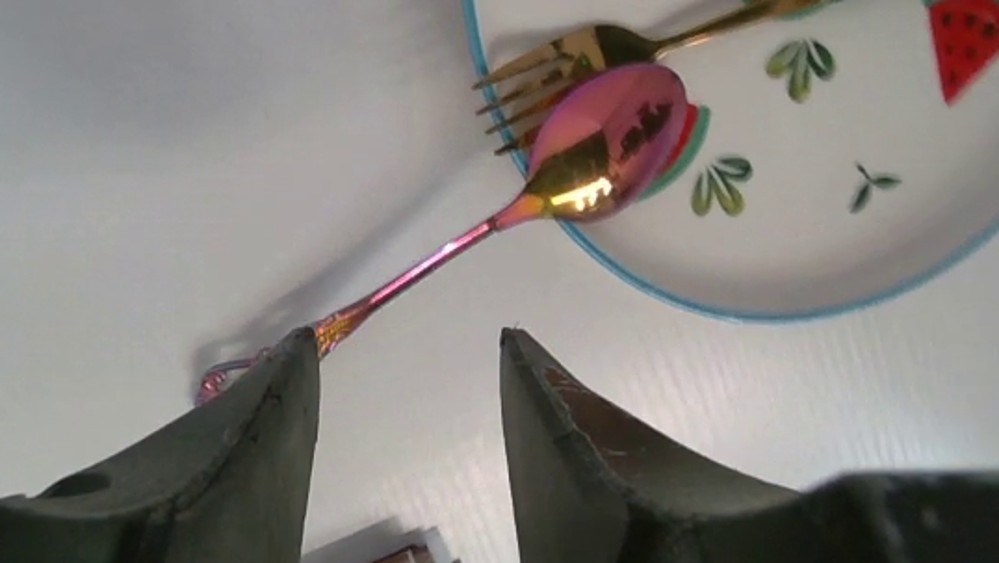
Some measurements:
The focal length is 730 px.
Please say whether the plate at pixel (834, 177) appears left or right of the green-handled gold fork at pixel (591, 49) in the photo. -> right
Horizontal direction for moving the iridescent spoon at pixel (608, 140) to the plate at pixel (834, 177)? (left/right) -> right
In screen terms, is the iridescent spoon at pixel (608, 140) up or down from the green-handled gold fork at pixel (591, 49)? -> down
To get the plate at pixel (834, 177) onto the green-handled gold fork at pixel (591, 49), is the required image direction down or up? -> up
